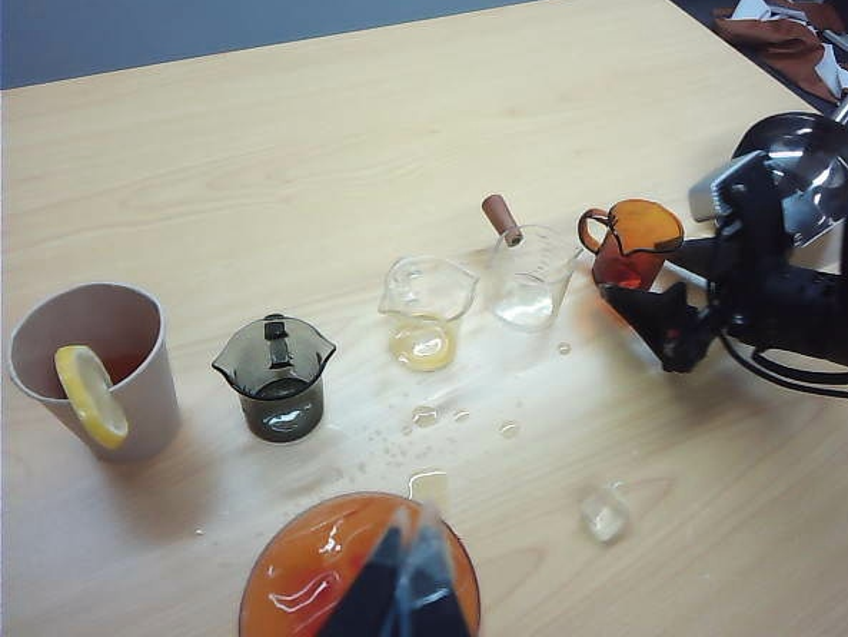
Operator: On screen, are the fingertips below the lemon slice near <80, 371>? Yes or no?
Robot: Yes.
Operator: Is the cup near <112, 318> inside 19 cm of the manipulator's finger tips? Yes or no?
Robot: No.
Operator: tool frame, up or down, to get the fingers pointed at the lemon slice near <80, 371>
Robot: Down.
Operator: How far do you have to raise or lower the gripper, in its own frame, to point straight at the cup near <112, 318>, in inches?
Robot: 4.4 in down.
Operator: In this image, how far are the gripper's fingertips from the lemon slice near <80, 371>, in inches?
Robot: Around 10.4 in.
